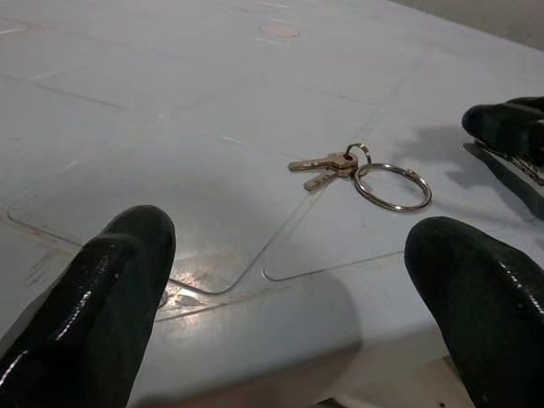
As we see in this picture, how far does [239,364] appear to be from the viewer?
12.2 centimetres

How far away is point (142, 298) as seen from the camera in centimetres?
7.9

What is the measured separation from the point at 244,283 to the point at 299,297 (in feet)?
0.072

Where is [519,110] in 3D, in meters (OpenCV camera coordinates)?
(0.146, -0.055, 0.224)

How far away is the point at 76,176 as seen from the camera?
18.7 cm

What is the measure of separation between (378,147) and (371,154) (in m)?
0.012

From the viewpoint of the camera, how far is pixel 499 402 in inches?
2.74

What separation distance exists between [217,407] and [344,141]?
0.591 feet

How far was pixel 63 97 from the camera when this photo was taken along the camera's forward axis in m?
0.252

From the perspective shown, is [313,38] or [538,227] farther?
[313,38]

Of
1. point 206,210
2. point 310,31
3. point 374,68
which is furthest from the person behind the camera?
point 310,31

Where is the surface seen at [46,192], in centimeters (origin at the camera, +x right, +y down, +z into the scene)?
(-10.5, -0.6, 17.5)

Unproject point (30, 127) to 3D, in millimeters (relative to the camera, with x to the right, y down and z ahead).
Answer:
(-140, -45, 217)

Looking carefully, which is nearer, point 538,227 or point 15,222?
point 15,222

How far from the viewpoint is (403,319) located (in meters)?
0.145

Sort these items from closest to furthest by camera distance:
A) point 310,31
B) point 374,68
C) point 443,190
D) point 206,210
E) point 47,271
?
point 47,271 → point 206,210 → point 443,190 → point 374,68 → point 310,31

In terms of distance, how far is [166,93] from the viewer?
0.912 ft

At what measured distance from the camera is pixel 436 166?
240 millimetres

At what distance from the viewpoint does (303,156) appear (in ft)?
0.755

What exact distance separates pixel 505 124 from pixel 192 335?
21.5 cm

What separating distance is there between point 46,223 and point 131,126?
3.69 inches

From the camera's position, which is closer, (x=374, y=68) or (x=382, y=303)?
(x=382, y=303)

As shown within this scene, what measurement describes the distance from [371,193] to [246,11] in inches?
16.95
